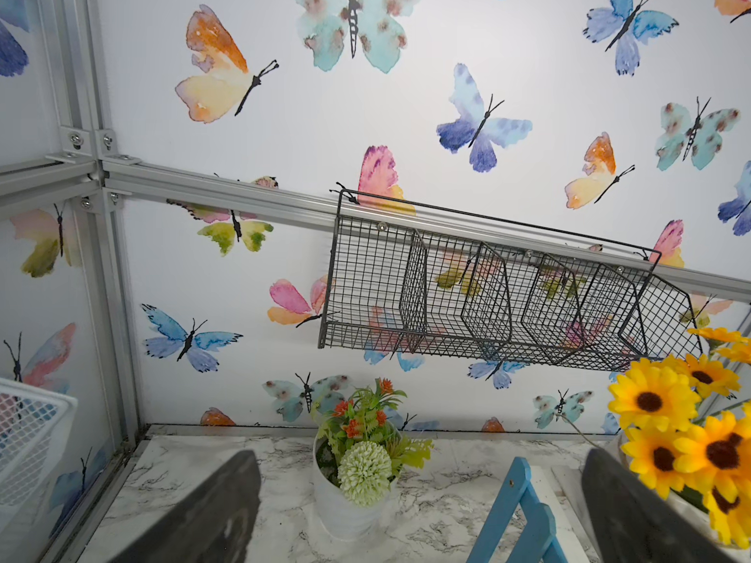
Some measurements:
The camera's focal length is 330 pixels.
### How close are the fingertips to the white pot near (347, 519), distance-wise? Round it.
About 0.43 meters.

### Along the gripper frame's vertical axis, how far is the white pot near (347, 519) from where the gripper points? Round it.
0.38 meters down.

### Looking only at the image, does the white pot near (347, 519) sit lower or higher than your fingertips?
Lower.

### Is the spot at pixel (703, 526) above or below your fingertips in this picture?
Below.

